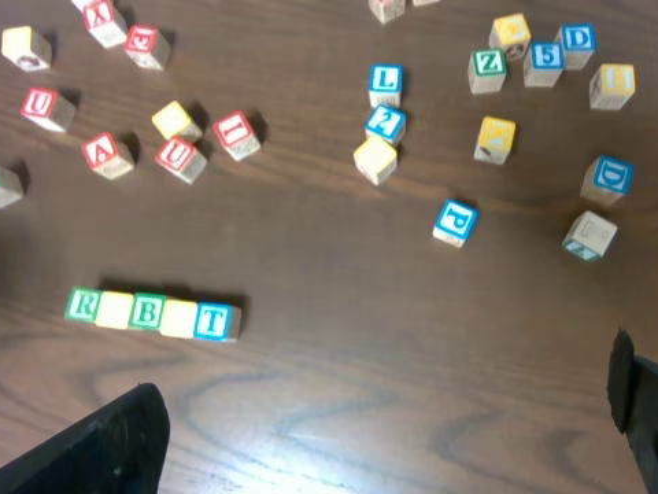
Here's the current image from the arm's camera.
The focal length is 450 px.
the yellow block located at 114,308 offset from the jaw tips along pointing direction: 0.260 meters.
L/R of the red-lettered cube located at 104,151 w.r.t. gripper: Left.
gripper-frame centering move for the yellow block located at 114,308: Left by 0.235 meters and down by 0.142 meters.
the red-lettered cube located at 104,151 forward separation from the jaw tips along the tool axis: 0.352 meters.
